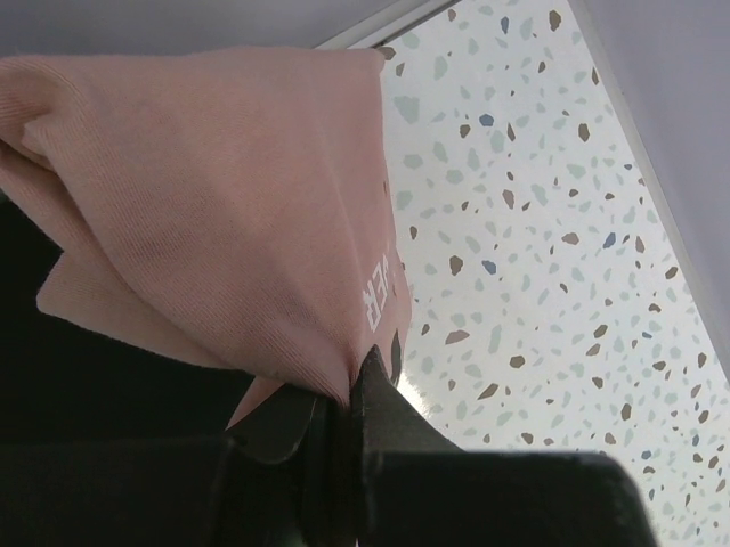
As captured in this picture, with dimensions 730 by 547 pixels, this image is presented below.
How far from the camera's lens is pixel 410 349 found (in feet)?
1.44

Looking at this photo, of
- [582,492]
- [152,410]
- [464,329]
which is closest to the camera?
[582,492]

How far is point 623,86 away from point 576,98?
0.06 metres

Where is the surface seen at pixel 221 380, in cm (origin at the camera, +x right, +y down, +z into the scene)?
(-11.7, 8.0, 34.3)

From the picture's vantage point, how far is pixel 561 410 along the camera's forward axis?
502 mm

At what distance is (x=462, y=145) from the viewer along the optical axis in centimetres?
43.2

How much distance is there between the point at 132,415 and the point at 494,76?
0.44 meters

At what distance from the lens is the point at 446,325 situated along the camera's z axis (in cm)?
44.8

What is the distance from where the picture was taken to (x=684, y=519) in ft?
1.90

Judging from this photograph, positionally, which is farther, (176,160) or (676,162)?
(676,162)

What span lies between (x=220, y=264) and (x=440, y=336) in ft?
1.21

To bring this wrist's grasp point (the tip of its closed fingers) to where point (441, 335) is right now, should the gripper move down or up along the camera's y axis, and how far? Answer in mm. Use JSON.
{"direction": "down", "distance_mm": 34}

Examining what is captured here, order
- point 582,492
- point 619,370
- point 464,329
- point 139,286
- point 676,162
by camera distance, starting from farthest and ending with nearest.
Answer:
1. point 619,370
2. point 676,162
3. point 464,329
4. point 139,286
5. point 582,492

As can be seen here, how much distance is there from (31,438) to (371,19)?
426 mm

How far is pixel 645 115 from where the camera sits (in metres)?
0.48

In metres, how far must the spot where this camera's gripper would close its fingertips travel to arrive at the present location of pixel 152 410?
0.26

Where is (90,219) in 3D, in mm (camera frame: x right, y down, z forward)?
(-56, -12, 88)

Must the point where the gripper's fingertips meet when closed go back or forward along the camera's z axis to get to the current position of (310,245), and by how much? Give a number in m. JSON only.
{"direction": "back", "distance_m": 0.034}

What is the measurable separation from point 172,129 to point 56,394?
1.028 ft

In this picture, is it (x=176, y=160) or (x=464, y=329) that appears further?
(x=464, y=329)

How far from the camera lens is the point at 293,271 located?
109 mm

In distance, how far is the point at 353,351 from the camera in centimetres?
11.6

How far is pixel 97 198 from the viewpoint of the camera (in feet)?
0.29

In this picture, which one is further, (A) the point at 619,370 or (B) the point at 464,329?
(A) the point at 619,370

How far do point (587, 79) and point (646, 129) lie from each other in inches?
3.59

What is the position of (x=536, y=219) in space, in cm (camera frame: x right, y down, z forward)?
(17.2, -6.1, 46.5)

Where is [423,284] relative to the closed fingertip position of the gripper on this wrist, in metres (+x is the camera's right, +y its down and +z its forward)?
(0.058, -0.017, 0.288)
